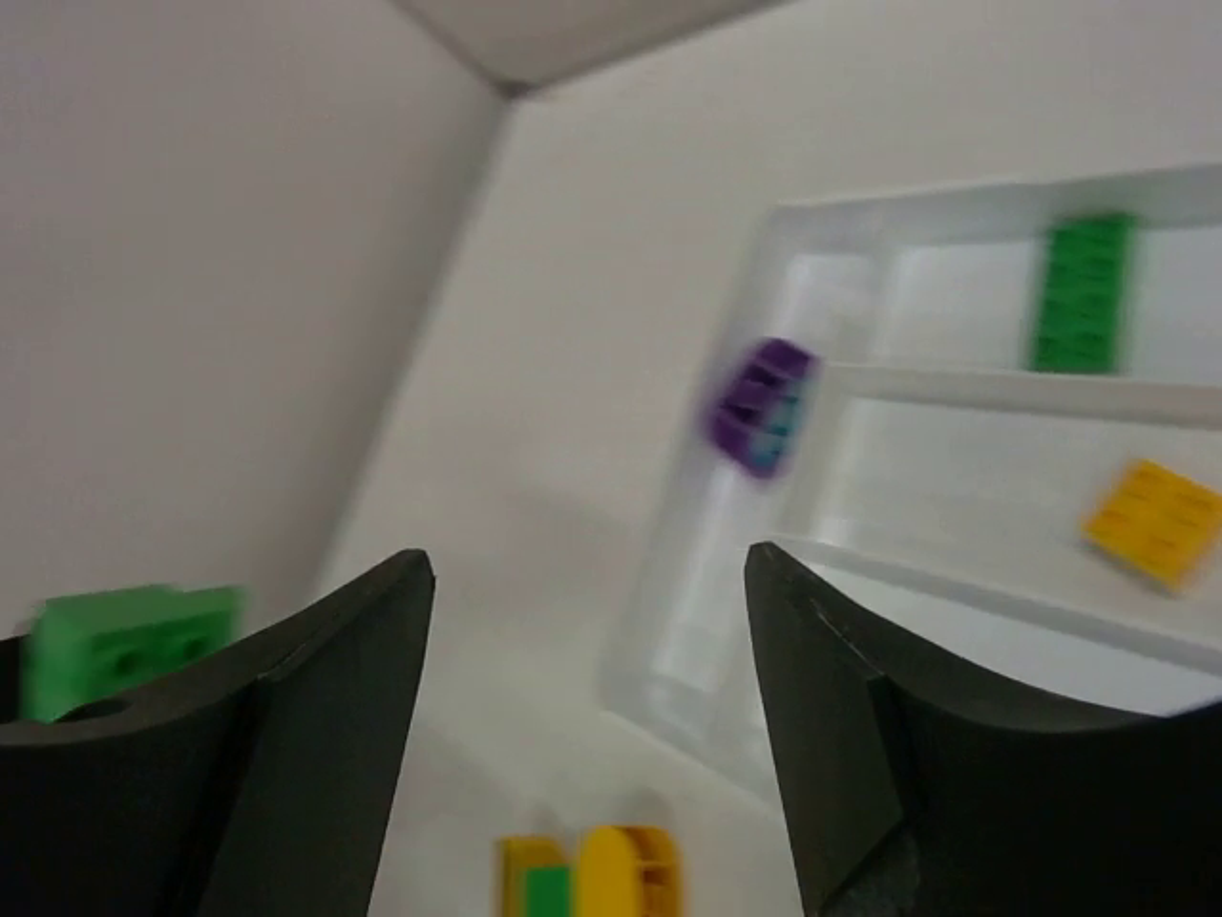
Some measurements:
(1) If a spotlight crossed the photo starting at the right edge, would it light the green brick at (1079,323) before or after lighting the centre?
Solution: Before
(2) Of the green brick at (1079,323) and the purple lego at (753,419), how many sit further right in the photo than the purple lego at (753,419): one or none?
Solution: One
